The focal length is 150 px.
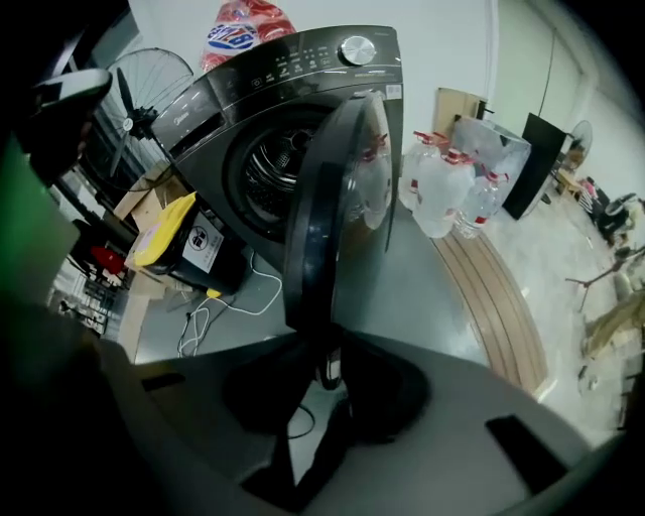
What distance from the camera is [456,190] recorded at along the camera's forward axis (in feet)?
1.901

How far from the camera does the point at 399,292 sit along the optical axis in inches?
26.85

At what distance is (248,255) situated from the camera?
0.986 meters

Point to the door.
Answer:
(328, 233)

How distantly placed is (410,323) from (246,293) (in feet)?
2.945

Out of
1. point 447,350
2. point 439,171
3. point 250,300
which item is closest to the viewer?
point 447,350

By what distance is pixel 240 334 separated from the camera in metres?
0.723

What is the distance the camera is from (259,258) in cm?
95.6

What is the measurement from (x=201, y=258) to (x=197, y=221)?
0.179 metres

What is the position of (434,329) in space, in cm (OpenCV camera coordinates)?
(48.9, 32.5, 56.5)

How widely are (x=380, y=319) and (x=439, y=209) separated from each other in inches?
26.60

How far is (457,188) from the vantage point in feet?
1.870

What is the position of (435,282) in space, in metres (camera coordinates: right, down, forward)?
(0.550, 0.128, 0.666)

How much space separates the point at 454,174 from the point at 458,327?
28.43 inches

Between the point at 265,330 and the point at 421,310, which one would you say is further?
the point at 265,330

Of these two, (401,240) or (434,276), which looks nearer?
(434,276)

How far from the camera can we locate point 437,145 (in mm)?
638

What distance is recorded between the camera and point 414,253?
76.7 cm
